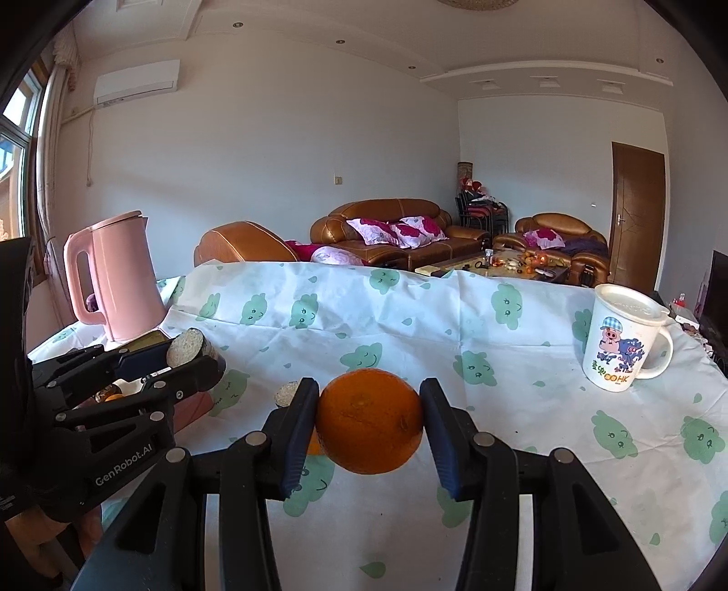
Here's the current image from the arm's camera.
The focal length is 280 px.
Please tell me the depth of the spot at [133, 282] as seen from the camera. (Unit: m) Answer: 0.354
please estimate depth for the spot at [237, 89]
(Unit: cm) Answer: 177.1
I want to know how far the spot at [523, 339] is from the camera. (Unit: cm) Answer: 31.6
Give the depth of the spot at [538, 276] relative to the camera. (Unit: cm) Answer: 162.0
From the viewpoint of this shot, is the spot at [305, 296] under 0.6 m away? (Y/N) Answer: Y
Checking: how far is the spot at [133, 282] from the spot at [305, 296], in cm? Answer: 31.6
